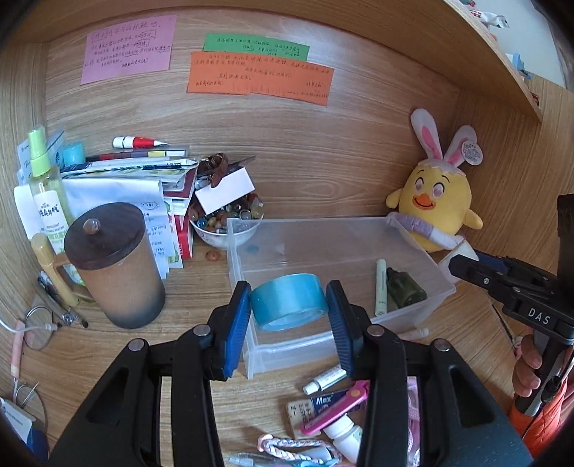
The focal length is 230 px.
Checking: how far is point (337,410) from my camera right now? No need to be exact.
About 15 cm.
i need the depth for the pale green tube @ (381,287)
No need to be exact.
Depth: 29 cm.
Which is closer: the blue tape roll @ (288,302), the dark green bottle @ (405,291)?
The blue tape roll is the nearer one.
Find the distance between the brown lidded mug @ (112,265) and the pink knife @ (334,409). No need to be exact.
Roughly 23 cm in a straight line.
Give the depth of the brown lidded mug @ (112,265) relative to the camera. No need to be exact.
It's 14 cm away.
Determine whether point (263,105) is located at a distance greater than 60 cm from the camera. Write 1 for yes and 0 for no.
0
